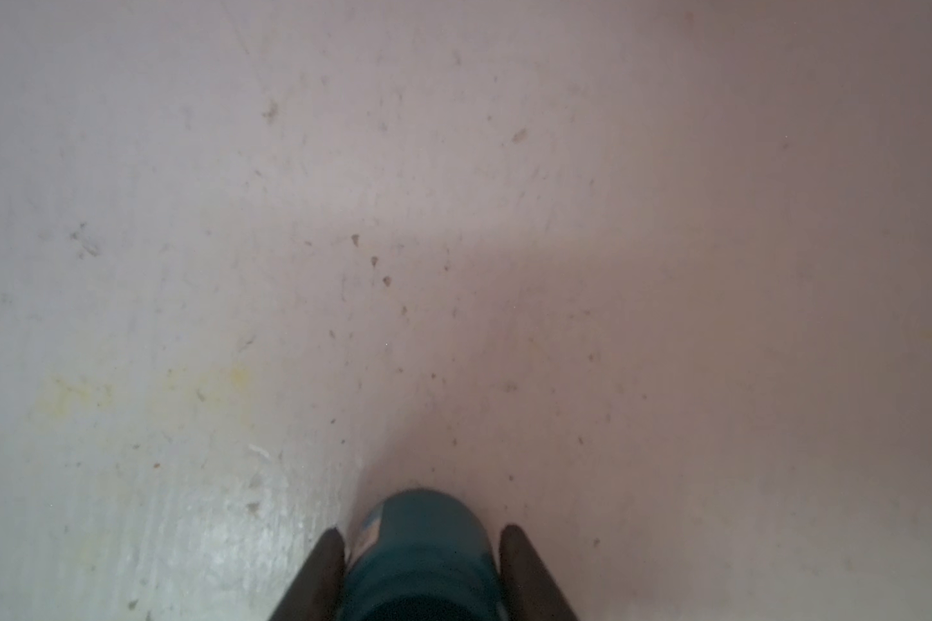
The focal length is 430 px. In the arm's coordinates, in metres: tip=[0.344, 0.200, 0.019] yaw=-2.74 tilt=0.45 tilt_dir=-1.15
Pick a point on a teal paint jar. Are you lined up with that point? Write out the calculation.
Teal paint jar: at (418, 540)
Going straight down, the gripper lands at: (428, 551)
Offset right in the picture ≈ -0.002 m
Offset up in the picture ≈ 0.011 m
Picture right, in the arm's axes = (cos(yaw), sin(yaw)) = (cos(-2.74), sin(-2.74)) = (-0.920, -0.391)
Picture up, in the arm's axes = (-sin(yaw), cos(yaw)) = (0.391, -0.920)
Move = offset right * picture right + offset up * picture up = -0.002 * (-0.920, -0.391) + 0.011 * (0.391, -0.920) = (0.006, -0.009) m
New position = tip + move = (0.344, 0.200) + (0.006, -0.009) = (0.350, 0.191) m
Distance to move = sqrt(0.006^2 + (-0.009)^2) = 0.011 m
Lined up (within 0.02 m)? 0.011 < 0.02, so yes
